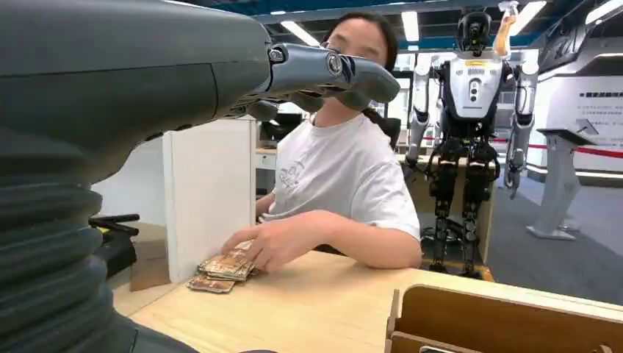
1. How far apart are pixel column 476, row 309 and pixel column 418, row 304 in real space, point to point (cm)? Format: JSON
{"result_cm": 2.9}
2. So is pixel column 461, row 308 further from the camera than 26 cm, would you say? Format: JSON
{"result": false}
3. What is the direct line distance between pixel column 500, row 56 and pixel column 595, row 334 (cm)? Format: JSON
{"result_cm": 117.1}
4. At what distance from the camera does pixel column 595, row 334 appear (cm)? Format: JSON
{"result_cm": 15.3}
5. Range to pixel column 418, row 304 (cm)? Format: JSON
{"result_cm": 17.5}
